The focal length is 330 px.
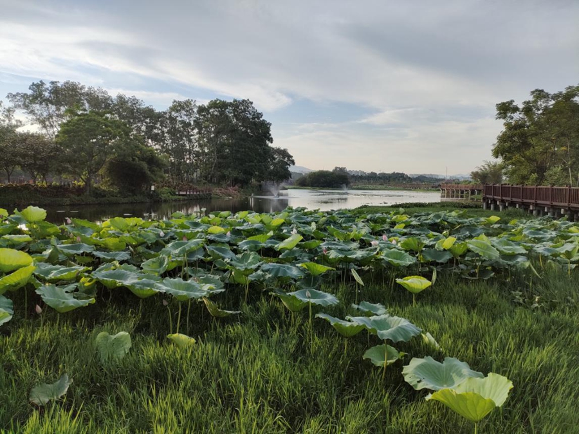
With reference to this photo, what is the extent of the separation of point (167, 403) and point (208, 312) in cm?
90

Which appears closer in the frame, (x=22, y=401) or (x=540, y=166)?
(x=22, y=401)

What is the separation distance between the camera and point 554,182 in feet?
77.9

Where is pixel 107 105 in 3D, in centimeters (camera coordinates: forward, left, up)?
(3491, 1949, 1196)

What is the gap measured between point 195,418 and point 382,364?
2.46ft

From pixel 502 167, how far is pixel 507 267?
109 ft

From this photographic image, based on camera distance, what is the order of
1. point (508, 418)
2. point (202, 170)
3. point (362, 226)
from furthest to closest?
1. point (202, 170)
2. point (362, 226)
3. point (508, 418)

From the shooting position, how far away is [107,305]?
2092 mm

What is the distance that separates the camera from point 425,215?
6270mm

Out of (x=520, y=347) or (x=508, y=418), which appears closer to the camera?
(x=508, y=418)

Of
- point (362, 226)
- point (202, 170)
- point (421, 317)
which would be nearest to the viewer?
point (421, 317)

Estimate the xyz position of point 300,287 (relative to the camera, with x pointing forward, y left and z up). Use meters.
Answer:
(2.31, -0.08, -0.50)

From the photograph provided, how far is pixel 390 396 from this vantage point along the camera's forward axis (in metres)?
1.32

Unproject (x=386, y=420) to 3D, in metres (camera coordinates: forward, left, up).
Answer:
(1.18, -0.35, -0.74)

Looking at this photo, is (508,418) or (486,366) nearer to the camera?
(508,418)

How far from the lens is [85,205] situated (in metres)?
21.3

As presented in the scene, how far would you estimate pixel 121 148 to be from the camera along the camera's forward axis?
74.6 ft

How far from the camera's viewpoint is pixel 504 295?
8.38 ft

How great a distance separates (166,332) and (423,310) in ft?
5.14

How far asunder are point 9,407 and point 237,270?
121 cm

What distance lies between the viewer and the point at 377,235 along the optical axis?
4496 mm

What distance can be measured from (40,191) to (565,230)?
2565 cm

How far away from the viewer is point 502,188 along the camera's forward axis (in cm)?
1811
